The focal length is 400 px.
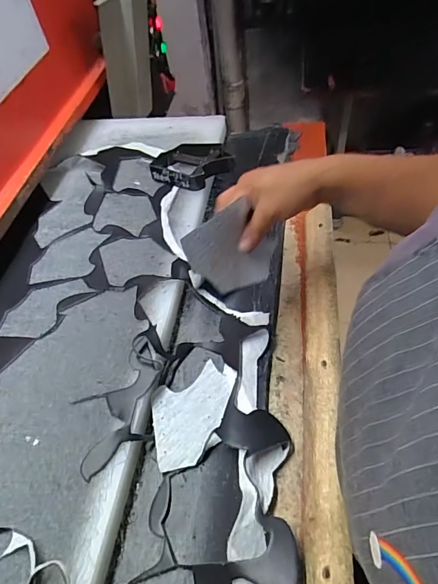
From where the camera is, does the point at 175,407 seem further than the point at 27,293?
No

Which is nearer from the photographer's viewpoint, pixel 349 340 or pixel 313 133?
pixel 349 340

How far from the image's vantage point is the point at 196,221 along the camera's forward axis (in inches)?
26.86

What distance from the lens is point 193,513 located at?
43.3cm

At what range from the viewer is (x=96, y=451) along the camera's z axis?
17.50 inches

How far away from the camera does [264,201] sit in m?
0.44

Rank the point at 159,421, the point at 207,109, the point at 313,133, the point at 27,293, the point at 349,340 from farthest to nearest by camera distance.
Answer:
the point at 207,109 > the point at 313,133 > the point at 27,293 > the point at 159,421 > the point at 349,340

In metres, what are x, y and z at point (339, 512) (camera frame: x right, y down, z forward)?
(0.109, 0.201, 0.369)

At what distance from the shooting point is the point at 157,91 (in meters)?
1.17

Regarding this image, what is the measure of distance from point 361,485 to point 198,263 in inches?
10.14

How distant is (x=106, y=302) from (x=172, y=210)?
0.20 m

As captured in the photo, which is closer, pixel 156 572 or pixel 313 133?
pixel 156 572

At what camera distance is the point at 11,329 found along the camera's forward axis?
571 millimetres

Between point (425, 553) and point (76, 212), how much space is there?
69.2 cm

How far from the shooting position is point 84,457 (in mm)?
444

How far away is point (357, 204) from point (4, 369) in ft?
1.58

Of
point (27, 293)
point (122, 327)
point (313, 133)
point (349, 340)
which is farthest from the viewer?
point (313, 133)

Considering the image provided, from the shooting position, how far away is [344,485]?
0.918 feet

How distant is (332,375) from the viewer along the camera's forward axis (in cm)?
45.7

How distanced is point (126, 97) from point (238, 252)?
0.97 meters

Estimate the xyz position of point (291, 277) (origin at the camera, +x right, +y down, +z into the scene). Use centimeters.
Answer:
(10.8, -2.2, 60.2)

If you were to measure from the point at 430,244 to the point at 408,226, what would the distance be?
223 millimetres

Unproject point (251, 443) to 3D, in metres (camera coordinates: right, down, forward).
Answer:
(0.034, 0.161, 0.430)
